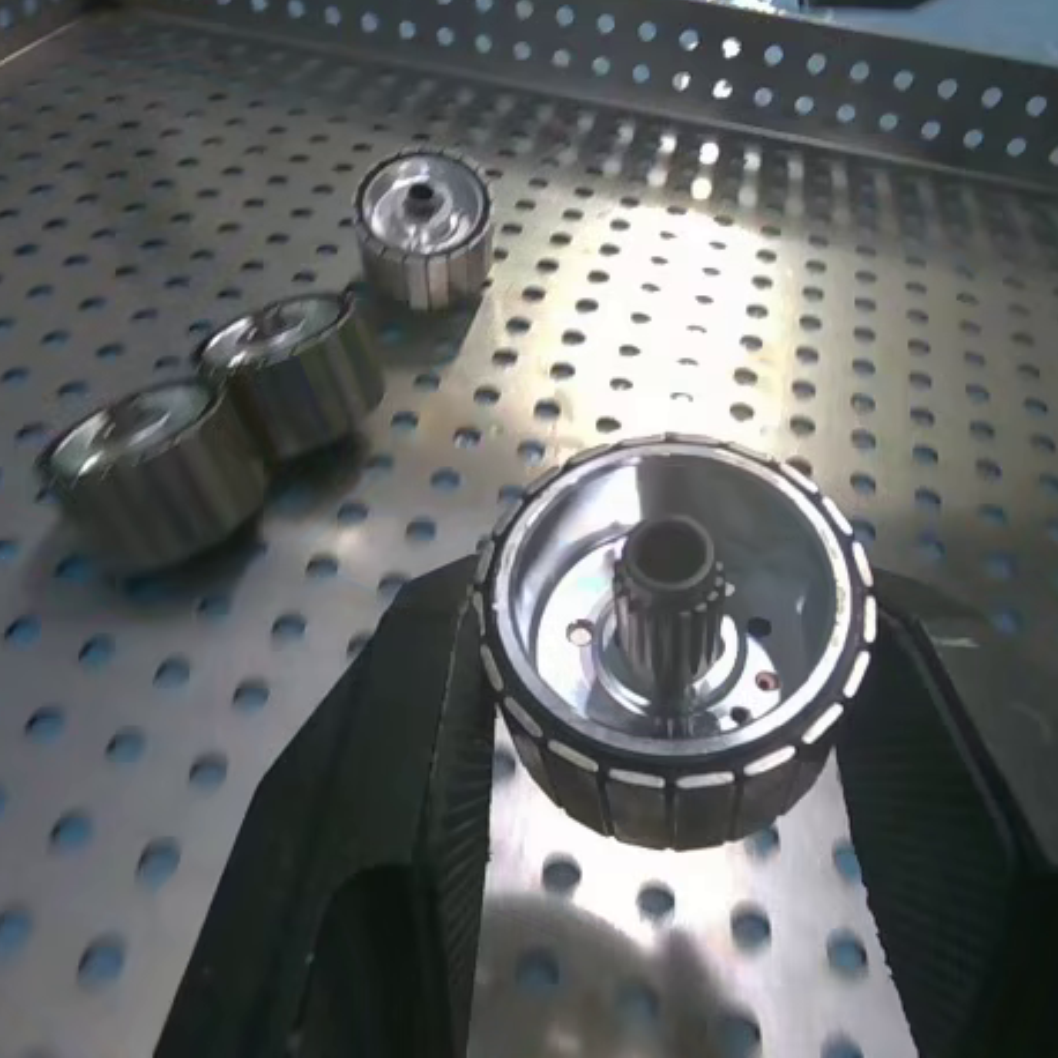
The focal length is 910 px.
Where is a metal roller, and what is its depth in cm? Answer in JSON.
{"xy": [294, 363], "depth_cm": 18.0}
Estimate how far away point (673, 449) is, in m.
0.098
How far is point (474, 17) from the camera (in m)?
0.327
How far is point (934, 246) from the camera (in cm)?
28.0
